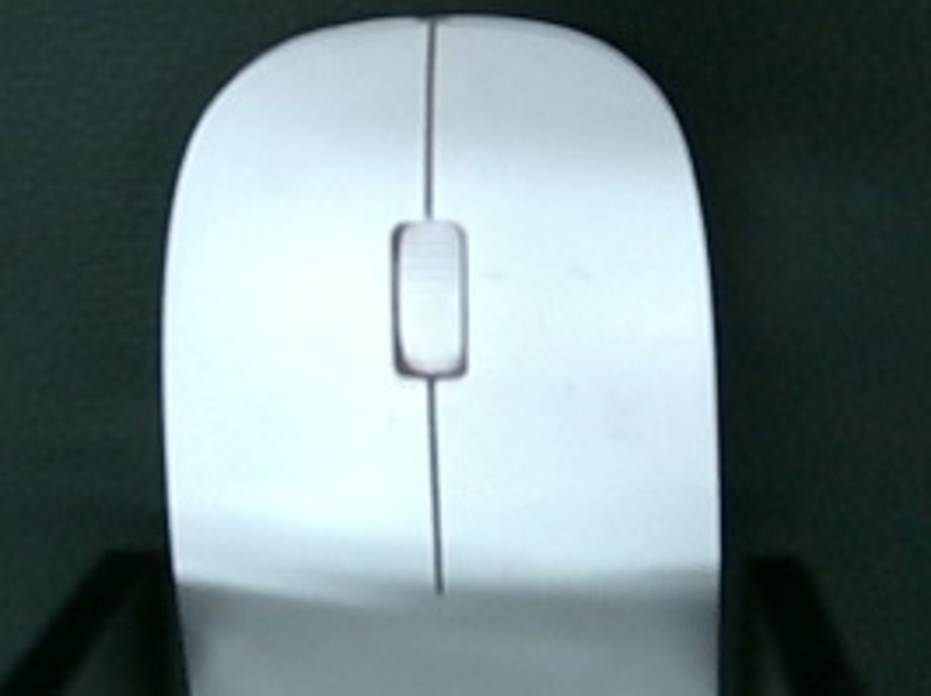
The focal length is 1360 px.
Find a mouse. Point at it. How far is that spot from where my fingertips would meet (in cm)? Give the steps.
Where the fingertips would meet: at (451, 664), depth ≈ 16.4 cm
Mouse: at (442, 379), depth ≈ 13.4 cm
Ahead = object depth - fingertip depth = 13.4 - 16.4 = -3.0 cm
Right of the fingertips ≈ 0.1 cm
Down from the fingertips ≈ -4.0 cm
Total distance = √(ahead² + right² + down²) = √((-3.0)² + 0.1² + (-4.0)²) = 5.0 cm
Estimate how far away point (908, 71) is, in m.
0.151
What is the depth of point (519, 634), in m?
0.140
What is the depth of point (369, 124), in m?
0.132
